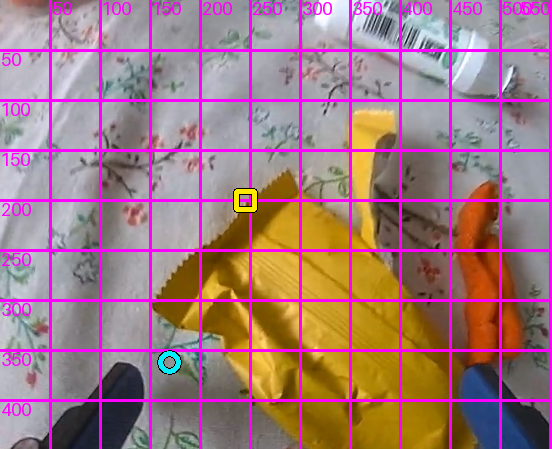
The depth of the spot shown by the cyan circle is 11.8 centimetres.
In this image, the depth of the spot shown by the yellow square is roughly 14.7 centimetres.
